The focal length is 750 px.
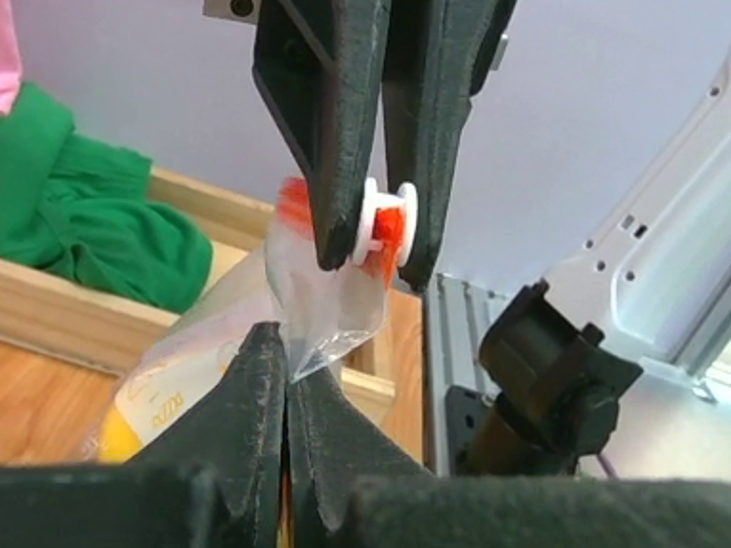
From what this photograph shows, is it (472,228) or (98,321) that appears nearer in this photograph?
(98,321)

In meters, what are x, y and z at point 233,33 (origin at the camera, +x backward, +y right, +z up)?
(-0.713, -0.129, 0.235)

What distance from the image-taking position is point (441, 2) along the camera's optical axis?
13.6 centimetres

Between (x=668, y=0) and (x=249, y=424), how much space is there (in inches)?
28.88

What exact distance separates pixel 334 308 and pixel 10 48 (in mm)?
271

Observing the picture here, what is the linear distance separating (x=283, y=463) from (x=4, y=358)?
0.45m

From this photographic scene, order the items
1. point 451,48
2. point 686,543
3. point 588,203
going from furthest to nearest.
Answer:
point 588,203 > point 451,48 > point 686,543

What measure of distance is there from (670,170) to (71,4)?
567 mm

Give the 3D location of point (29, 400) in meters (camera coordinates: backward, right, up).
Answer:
(-0.449, -0.210, -0.079)

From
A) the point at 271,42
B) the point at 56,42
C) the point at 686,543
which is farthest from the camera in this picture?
the point at 56,42

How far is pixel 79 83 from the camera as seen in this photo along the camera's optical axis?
733 mm

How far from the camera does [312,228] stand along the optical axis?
0.516 feet

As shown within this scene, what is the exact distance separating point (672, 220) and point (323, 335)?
35.5cm

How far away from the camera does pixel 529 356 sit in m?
0.47

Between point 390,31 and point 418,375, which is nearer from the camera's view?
point 390,31

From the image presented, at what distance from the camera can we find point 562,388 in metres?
0.45

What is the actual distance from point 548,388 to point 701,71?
43.7 centimetres

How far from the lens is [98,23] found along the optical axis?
2.319ft

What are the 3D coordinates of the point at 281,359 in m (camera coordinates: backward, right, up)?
(-0.123, -0.014, -0.014)

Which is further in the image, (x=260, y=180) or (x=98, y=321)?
(x=260, y=180)

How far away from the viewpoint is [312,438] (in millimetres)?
91

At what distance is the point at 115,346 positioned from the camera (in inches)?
19.06

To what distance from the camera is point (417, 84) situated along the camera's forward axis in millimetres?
136
